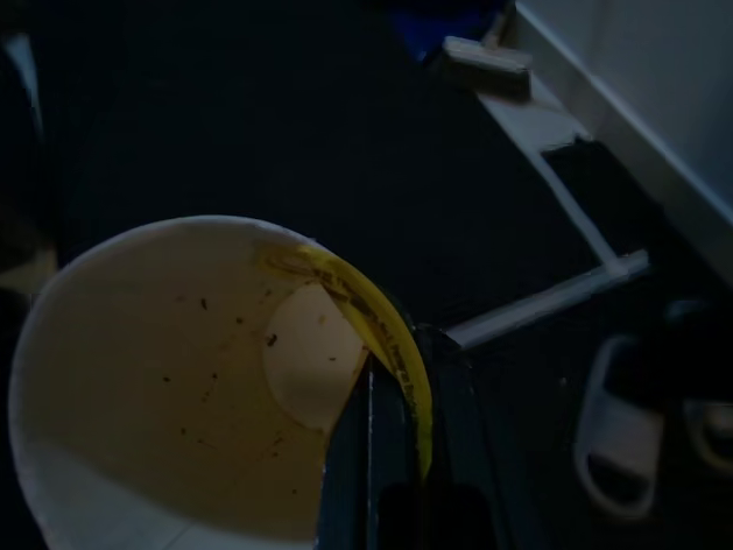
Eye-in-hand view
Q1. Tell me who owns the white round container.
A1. I can't tell from the photo who owns the container.

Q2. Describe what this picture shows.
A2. In a dimly lit room, a dark gripper is at the rim of a white round container with dark specks inside and a yellow curved strip along its edge, while a brush-like object and pale bars lie on the dark floor near a light wall.

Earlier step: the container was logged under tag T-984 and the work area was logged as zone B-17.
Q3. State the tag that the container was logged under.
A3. The container was logged under tag T-984.

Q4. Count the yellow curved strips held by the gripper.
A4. One

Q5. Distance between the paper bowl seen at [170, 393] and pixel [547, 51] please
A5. About 816 millimeters, straight-line.

